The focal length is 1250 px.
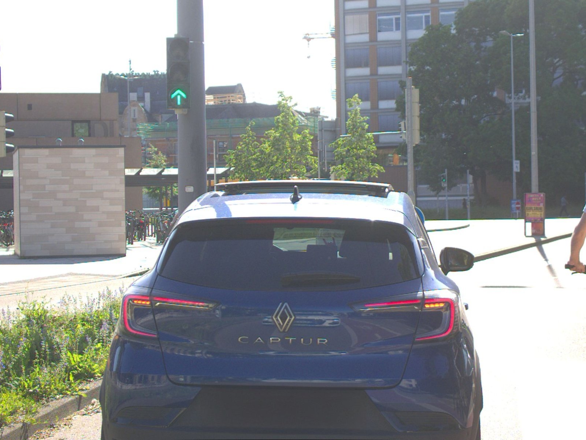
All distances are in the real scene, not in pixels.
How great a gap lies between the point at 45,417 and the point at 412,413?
3.42 m

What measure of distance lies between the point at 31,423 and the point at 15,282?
16.1 m

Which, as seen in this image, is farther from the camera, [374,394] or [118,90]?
[118,90]

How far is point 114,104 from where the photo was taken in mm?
70122

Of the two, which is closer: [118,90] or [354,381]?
[354,381]

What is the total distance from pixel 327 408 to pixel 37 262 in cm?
2442

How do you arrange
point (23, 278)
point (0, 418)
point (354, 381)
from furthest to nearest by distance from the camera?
point (23, 278) > point (0, 418) > point (354, 381)

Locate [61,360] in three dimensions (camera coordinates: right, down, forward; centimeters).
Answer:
(-185, 111, 999)

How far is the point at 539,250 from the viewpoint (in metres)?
31.3

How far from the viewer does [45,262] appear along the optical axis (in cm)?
2904

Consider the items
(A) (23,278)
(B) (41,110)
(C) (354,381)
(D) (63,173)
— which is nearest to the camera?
(C) (354,381)

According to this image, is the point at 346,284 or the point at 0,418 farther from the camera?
the point at 0,418

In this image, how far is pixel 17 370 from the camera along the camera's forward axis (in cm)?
914

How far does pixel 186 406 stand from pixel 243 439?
28 centimetres

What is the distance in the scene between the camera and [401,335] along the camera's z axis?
5.39 metres

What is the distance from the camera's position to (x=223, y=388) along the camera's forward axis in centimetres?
538

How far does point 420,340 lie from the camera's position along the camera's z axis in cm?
540

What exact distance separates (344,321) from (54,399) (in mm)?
3797

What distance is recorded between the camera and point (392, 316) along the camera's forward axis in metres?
5.42

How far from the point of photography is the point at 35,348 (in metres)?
9.54

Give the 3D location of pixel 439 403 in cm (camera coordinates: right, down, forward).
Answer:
(62, 77, 533)

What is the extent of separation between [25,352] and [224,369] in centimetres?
430

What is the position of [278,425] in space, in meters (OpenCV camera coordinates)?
(-0.06, 0.87, 5.36)
